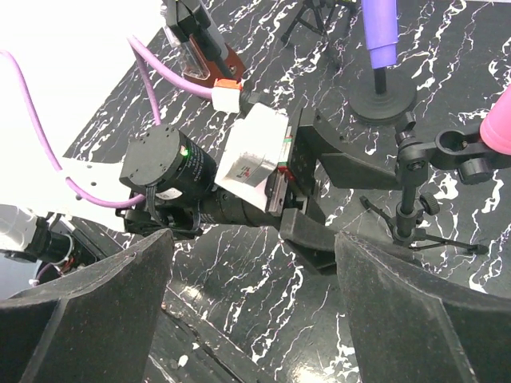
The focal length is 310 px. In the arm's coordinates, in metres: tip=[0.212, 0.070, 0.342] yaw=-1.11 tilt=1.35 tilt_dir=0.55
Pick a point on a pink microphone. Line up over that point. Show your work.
Pink microphone: pixel (496, 127)
Where the gripper would land: (344, 312)
Error right in the picture ≈ 0.129 m
Error up in the picture ≈ 0.063 m
Picture right, in the arm's axes = (cos(yaw), sin(yaw)) = (cos(-1.11), sin(-1.11)) = (0.445, -0.896)
Picture up, in the arm's axes = (-sin(yaw), cos(yaw)) = (0.896, 0.445)
Move = error right · picture right + error up · picture up = 0.129 · (0.445, -0.896) + 0.063 · (0.896, 0.445) = (0.114, -0.088) m
New position = tip + move = (0.212, 0.070) + (0.114, -0.088) = (0.326, -0.018) m
Length of the move = √(0.114² + (-0.088)²) = 0.144 m
Lined up to begin with (within 0.02 m)? 0.144 ≥ 0.02, so no
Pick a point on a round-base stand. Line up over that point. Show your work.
Round-base stand: pixel (373, 108)
Where the gripper would land: (344, 312)
Error right in the picture ≈ 0.089 m
Error up in the picture ≈ 0.312 m
Picture right, in the arm's axes = (cos(yaw), sin(yaw)) = (cos(-1.11), sin(-1.11)) = (0.445, -0.896)
Picture up, in the arm's axes = (-sin(yaw), cos(yaw)) = (0.896, 0.445)
Move = error right · picture right + error up · picture up = 0.089 · (0.445, -0.896) + 0.312 · (0.896, 0.445) = (0.319, 0.059) m
New position = tip + move = (0.212, 0.070) + (0.319, 0.059) = (0.531, 0.129) m
Length of the move = √(0.319² + 0.059²) = 0.324 m
Lined up to begin with (within 0.02 m)? 0.324 ≥ 0.02, so no
